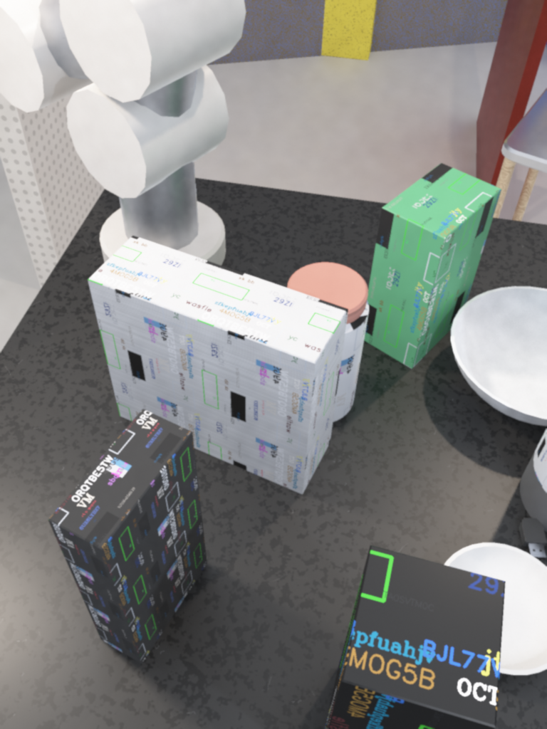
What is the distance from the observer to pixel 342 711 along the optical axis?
34.6cm

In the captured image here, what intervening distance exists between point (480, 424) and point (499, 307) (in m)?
0.13

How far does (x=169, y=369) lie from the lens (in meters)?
0.55

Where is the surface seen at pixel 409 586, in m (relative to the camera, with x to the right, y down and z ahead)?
(0.068, 0.111, 0.346)

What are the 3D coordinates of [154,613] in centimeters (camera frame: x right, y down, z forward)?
(-8.2, 17.2, 47.9)

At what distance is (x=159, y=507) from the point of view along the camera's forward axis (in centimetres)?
41.6

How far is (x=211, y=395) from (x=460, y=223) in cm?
25.2

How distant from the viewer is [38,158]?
5.327 ft

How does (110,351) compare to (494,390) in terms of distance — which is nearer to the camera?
(110,351)

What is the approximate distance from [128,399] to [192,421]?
0.07 meters

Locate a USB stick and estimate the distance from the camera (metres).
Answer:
(533, 537), 0.561 metres

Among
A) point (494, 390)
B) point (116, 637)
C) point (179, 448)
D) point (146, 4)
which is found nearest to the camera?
point (179, 448)

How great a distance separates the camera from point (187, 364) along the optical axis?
0.54 m

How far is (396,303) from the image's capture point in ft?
2.14

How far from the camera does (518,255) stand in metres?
0.81

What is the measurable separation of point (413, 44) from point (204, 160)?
1.22 meters

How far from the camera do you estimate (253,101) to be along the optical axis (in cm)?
264.0

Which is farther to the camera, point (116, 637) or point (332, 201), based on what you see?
point (332, 201)
